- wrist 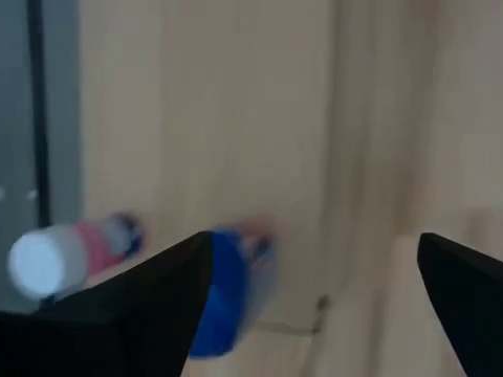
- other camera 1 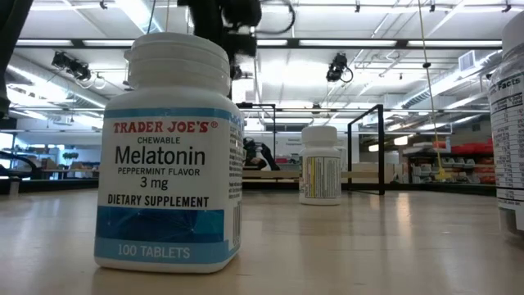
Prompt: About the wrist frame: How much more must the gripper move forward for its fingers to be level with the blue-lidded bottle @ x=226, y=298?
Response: 3.5cm

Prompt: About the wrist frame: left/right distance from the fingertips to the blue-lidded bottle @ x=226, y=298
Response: 4.1cm left

